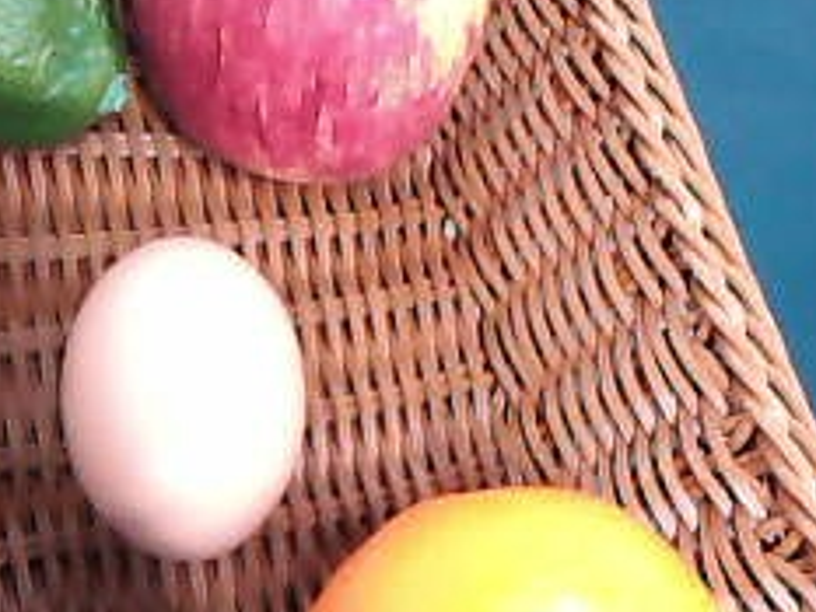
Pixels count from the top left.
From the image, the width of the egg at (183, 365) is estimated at 4.2 cm.
